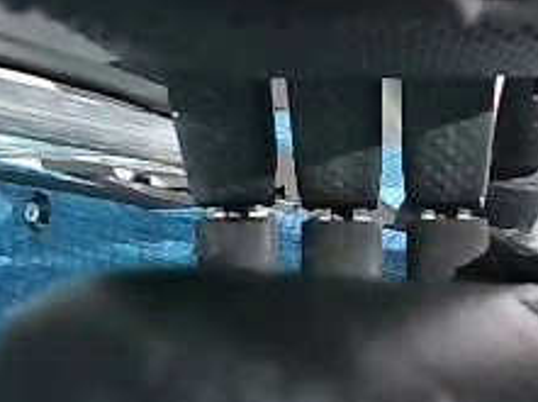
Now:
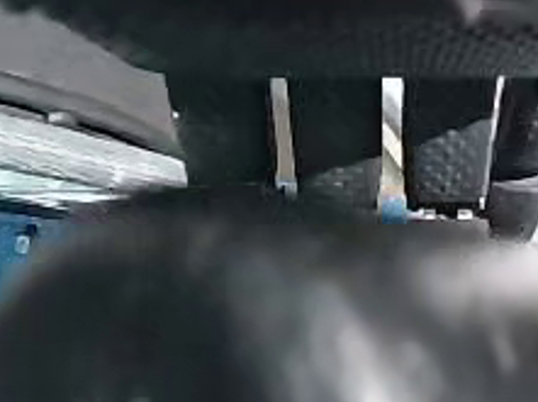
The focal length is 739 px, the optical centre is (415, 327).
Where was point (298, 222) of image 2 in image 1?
on the gripper
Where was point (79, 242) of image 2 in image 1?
on the gripper
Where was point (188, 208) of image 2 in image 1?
on the gripper
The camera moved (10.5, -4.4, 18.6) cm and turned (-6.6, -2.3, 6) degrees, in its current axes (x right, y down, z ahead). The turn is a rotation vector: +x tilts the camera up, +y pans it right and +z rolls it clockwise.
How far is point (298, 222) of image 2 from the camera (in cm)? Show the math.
Same point in image 1: it moves with the camera, so can't triangulate
Depth by eye ≈ 6.5 cm
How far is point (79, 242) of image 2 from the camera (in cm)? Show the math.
Same point in image 1: it moves with the camera, so can't triangulate
Depth by eye ≈ 6.1 cm
